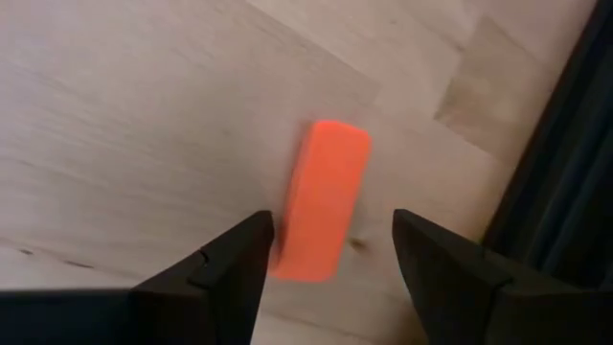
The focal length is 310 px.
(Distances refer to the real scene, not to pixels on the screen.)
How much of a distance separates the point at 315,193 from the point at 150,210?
2.01 inches

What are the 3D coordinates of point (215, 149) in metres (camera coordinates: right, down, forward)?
(-0.028, -0.006, 0.097)

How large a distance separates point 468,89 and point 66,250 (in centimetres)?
14.7

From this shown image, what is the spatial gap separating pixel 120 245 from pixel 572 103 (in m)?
0.178

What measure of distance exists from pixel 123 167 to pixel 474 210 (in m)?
0.133

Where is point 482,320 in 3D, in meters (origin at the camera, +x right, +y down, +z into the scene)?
(0.036, 0.030, 0.062)

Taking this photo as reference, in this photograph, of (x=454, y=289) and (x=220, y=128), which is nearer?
(x=454, y=289)

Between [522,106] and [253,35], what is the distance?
4.48 inches

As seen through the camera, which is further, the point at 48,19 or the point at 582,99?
the point at 582,99

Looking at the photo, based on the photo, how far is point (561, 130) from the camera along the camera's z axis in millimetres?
129

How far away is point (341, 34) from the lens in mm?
102

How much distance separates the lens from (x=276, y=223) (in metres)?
0.106

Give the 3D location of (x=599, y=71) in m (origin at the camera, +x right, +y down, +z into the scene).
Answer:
(0.122, -0.041, 0.128)

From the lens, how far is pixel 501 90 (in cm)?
12.5

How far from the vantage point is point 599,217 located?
128 millimetres

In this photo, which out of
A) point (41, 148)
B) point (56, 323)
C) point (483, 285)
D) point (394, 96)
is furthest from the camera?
point (394, 96)

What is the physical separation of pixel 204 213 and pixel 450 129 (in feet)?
0.315

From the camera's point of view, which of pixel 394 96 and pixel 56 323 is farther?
pixel 394 96

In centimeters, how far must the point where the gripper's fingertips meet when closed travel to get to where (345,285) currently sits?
2.7

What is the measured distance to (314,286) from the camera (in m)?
0.115

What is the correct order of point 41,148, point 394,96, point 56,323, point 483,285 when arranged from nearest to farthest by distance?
point 56,323, point 483,285, point 41,148, point 394,96

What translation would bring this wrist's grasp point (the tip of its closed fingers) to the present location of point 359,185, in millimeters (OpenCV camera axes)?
(9, -13, 4)

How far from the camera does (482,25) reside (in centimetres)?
11.8

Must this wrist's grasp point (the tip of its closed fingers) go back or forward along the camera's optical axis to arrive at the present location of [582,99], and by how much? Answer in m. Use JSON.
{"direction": "forward", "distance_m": 0.020}

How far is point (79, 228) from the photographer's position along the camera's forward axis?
0.292 ft

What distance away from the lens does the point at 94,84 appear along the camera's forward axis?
0.085m

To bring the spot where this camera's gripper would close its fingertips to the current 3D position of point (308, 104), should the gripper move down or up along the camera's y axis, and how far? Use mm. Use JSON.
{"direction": "up", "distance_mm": 40}
